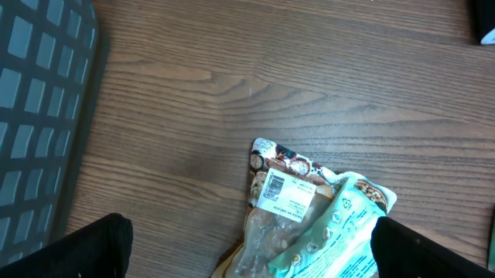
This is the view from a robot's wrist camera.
Prompt: In the wrist view, how should the gripper be shifted to sit in line with the teal packet @ (329, 253)?
Response: Right 7.1 cm and down 11.5 cm

Prompt: How far ahead of your fingertips is the teal packet @ (329, 253), counting only the way the gripper faces?
Response: Roughly 8.3 cm

